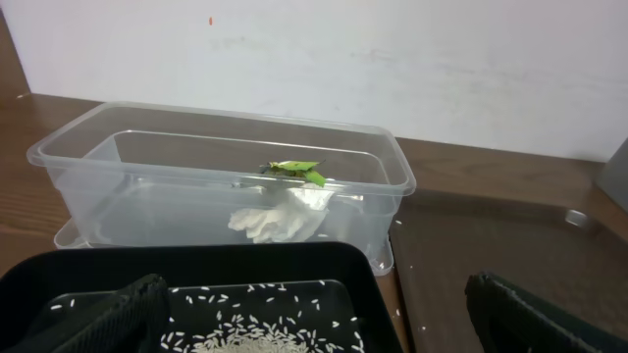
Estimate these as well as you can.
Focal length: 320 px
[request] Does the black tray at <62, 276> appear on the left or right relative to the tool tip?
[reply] Left for the black tray at <62, 276>.
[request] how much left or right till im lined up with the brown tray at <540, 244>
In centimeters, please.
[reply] Something like 27.4 cm to the right.
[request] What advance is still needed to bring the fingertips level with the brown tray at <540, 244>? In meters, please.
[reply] About 0.240 m along the axis.
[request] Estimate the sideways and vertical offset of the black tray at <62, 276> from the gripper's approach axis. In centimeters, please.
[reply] It's 20.2 cm to the left and 10.9 cm down in the gripper's frame.
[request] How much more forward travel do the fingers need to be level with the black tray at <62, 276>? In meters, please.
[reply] About 0.120 m.
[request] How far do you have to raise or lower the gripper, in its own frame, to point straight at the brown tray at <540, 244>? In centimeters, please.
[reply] It's 17.2 cm down.
